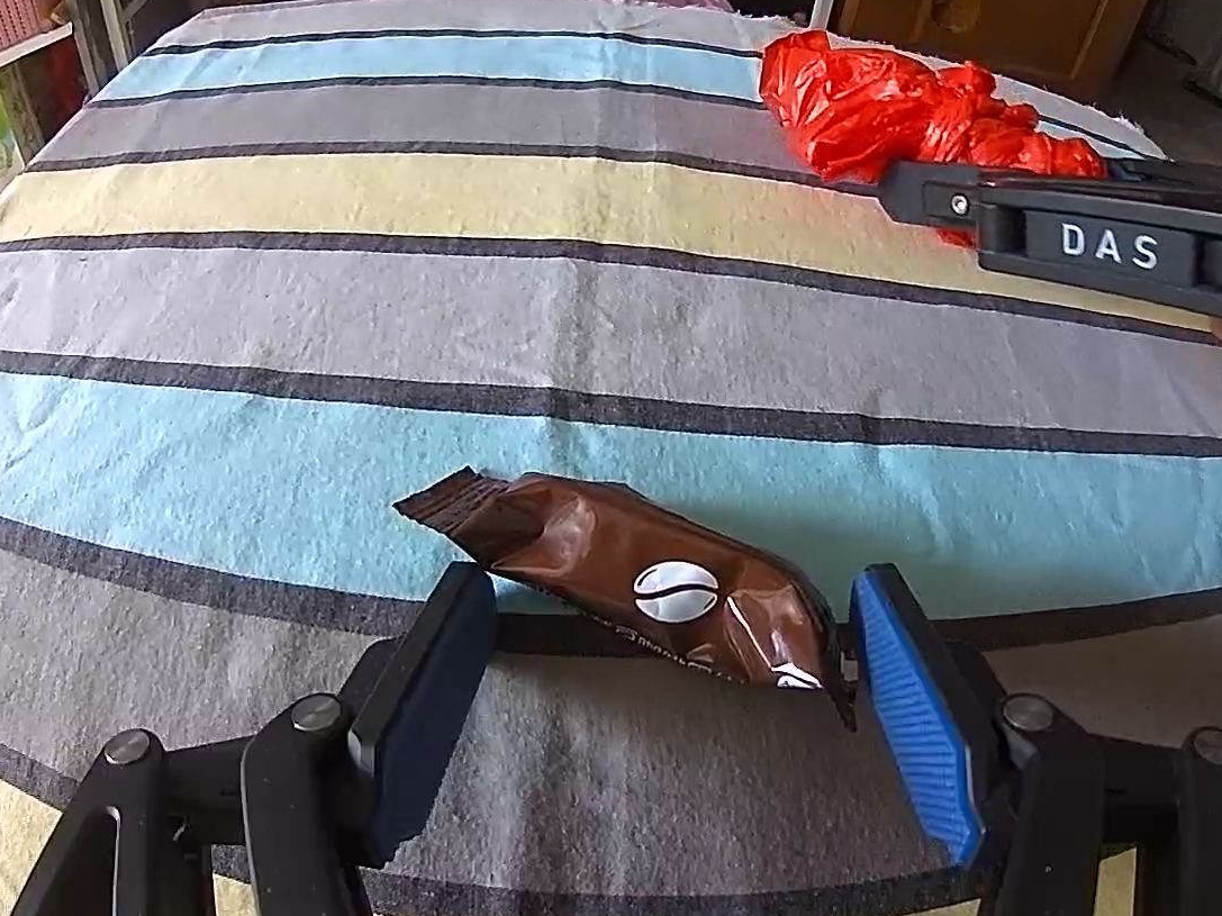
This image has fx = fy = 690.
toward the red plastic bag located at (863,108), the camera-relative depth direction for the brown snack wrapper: farther
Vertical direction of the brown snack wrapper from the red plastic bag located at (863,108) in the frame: down
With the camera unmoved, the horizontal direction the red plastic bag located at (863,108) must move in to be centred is left.
